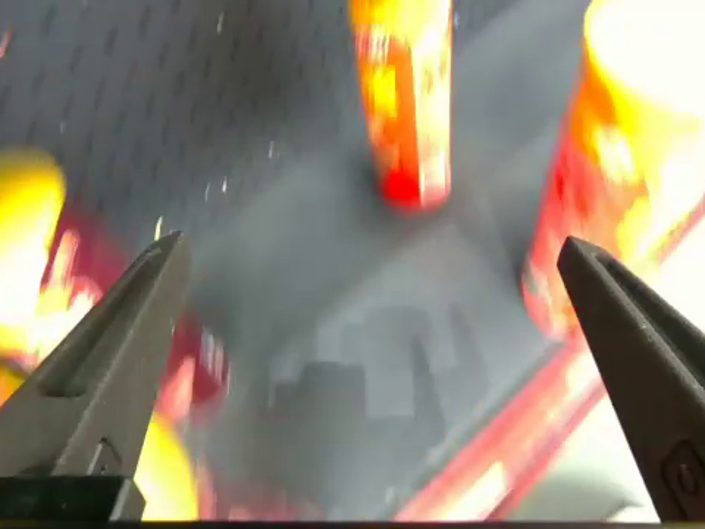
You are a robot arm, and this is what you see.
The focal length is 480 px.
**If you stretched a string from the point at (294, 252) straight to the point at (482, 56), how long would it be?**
294 millimetres.

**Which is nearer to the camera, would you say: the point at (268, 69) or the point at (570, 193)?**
The point at (570, 193).

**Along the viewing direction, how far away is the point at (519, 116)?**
443 millimetres.

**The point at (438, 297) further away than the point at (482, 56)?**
No.

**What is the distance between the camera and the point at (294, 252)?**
399 millimetres.

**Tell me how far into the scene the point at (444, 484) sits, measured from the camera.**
279 millimetres.

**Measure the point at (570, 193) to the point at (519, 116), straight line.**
196 millimetres.

